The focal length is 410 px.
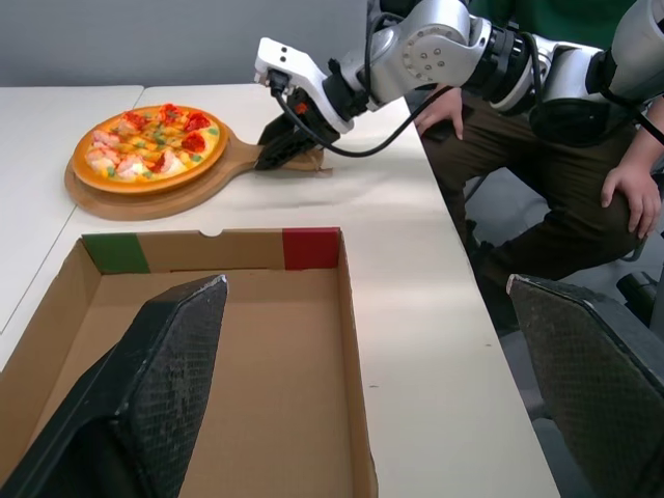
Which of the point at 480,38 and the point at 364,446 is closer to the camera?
the point at 364,446

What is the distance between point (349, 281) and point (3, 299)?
282mm

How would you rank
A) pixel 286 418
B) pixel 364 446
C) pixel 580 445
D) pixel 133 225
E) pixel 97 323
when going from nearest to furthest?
1. pixel 580 445
2. pixel 364 446
3. pixel 286 418
4. pixel 97 323
5. pixel 133 225

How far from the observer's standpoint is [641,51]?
288 millimetres

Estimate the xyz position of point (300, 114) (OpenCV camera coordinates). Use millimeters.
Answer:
(-33, -129, 393)

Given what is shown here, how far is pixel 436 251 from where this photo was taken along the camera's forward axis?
14.67 inches

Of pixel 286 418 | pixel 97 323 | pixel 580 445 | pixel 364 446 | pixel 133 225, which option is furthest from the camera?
pixel 133 225

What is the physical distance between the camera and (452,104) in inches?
33.37

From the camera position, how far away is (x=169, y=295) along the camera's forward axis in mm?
81

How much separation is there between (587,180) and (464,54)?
2.157 feet

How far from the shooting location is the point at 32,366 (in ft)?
0.854

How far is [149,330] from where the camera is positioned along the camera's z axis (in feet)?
0.223

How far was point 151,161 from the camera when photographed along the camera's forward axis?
40.7 centimetres

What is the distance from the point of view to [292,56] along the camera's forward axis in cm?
36.9

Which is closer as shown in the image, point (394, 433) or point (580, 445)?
point (580, 445)

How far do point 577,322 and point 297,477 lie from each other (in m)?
0.213

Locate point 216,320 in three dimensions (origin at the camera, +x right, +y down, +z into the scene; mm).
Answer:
(-27, 16, 93)

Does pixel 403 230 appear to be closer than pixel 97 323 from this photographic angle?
No

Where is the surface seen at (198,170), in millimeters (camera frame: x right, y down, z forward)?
(-136, -78, 406)

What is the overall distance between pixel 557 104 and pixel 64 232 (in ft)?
1.479

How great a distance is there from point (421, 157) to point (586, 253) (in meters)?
0.589

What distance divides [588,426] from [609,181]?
2.983 feet

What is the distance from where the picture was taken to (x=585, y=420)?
72mm
